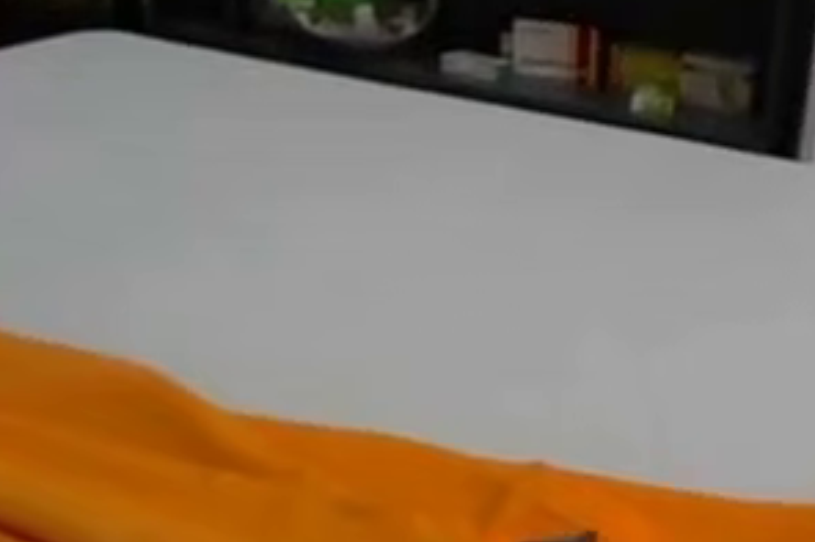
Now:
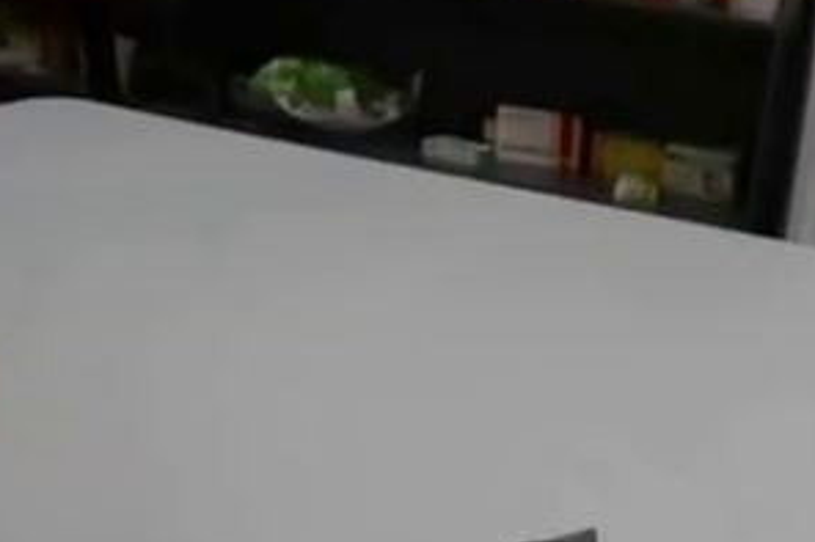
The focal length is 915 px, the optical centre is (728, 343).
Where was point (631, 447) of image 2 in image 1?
[629, 350]
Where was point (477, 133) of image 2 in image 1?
[494, 47]
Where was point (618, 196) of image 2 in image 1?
[634, 108]
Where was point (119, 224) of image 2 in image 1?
[167, 154]
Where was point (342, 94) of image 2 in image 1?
[361, 10]
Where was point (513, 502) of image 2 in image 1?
[525, 398]
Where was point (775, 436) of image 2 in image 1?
[758, 340]
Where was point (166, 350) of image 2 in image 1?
[220, 270]
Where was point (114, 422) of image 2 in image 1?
[182, 333]
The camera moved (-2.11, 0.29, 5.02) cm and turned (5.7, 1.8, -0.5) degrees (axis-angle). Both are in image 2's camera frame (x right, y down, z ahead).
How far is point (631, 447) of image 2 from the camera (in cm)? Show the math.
In image 1: (629, 350)
Lens distortion: small
Corrected for the turn = (629, 350) rotated by (-5.7, -1.8, 0.5) degrees = (599, 441)
Parallax in x = 599 - 631 = -32 px
Pixels from centre = 599 - 728 = -129 px
Depth = (focal length × move right - pixels from centre × move ahead) / parallax = (915 × (-2.11) - (-129) × 5.02) / (-32) = (-1930.65 - (-647.58)) / (-32) = -1283.07 / (-32) = 40.1 cm
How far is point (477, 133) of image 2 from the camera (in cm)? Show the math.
In image 1: (494, 47)
Lens distortion: small
Corrected for the turn = (494, 47) rotated by (-5.7, -1.8, 0.5) degrees = (472, 141)
Parallax in y = 141 - 133 = 8 px, too small to triangulate
Depth by eye ≈ 201.7 cm
